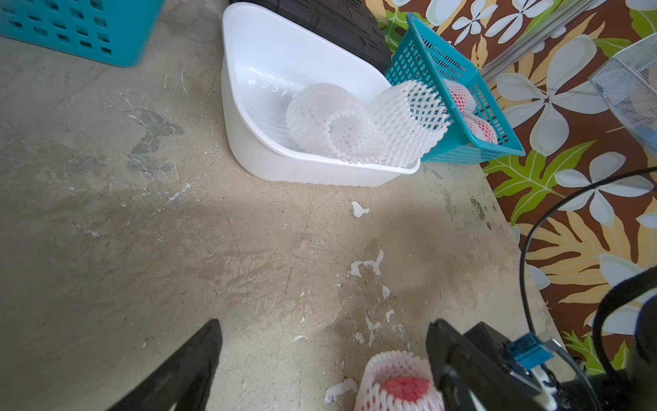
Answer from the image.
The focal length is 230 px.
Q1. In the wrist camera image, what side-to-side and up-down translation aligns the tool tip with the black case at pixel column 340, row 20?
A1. right 0.8 in, up 6.1 in

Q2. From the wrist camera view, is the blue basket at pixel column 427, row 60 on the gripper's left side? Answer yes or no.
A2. no

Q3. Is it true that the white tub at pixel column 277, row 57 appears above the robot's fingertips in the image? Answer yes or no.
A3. yes

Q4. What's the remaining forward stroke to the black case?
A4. about 13.0 in

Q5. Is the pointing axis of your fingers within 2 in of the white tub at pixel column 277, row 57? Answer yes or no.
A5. no

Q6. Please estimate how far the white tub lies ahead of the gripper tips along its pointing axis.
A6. about 9.8 in

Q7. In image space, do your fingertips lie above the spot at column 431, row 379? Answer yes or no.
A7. yes

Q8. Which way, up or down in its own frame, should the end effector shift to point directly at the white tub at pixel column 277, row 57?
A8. up

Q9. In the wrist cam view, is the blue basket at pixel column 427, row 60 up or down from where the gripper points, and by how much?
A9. up 4.4 in

